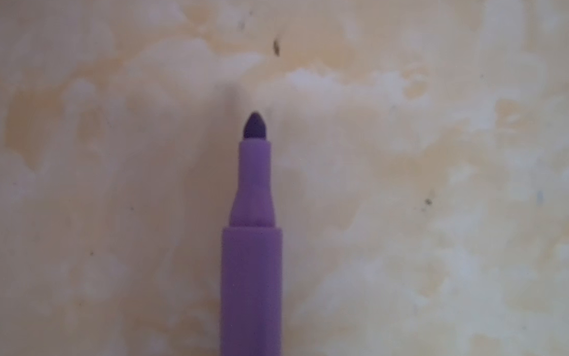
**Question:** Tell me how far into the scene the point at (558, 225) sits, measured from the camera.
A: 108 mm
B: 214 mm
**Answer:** A

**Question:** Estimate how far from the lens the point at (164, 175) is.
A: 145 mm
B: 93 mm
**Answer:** B

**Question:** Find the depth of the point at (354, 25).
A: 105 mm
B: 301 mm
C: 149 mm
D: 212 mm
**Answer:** A

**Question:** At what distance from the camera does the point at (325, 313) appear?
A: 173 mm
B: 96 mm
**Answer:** B

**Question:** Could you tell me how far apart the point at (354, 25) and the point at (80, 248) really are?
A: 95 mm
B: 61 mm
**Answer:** A

